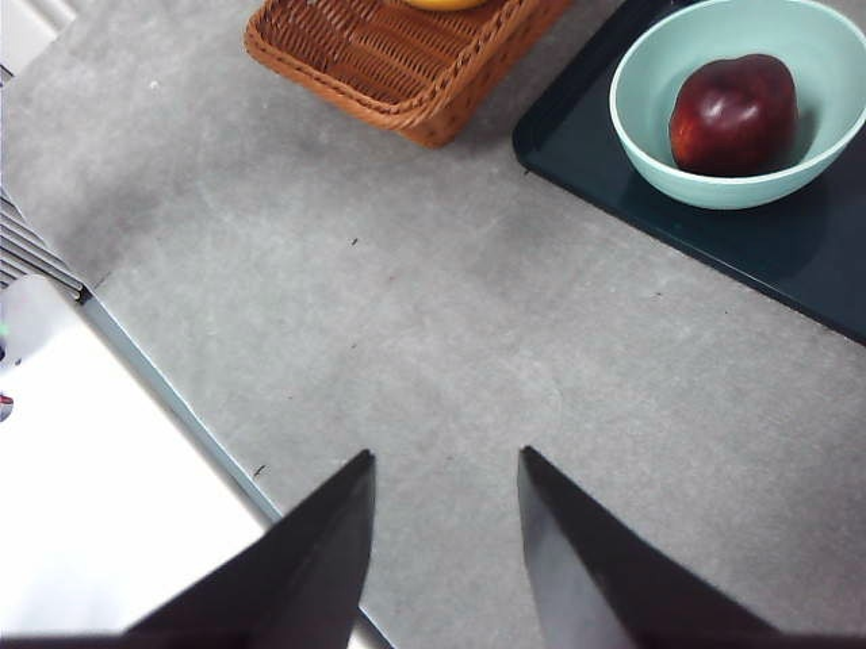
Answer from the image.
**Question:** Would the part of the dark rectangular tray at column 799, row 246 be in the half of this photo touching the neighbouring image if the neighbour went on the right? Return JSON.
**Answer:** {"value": "yes"}

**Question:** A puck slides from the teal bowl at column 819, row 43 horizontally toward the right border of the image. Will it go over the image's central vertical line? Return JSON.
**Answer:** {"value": "no"}

